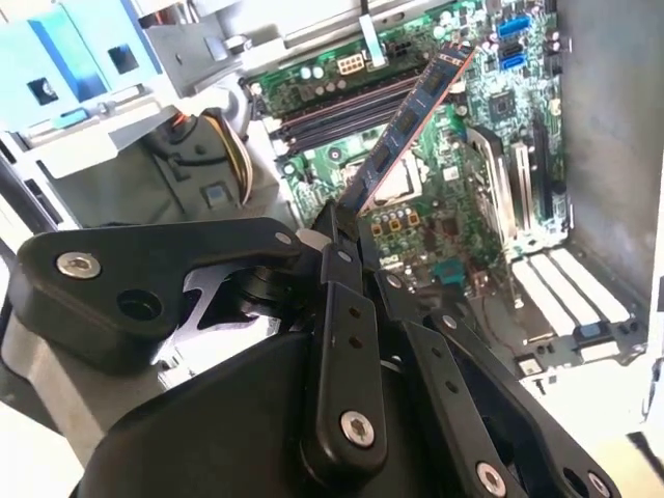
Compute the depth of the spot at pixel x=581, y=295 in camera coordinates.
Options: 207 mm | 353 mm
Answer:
353 mm
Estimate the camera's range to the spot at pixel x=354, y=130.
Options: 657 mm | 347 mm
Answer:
347 mm
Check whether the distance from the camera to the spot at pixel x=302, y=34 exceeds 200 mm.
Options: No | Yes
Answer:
Yes
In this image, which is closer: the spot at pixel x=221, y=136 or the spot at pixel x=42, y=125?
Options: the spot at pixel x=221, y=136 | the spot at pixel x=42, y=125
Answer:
the spot at pixel x=42, y=125
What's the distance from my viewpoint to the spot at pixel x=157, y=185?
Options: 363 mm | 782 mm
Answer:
363 mm
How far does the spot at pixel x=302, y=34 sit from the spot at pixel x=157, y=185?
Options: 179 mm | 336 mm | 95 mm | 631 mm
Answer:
179 mm
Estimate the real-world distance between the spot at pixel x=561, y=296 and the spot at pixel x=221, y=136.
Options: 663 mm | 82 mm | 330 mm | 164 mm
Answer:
330 mm
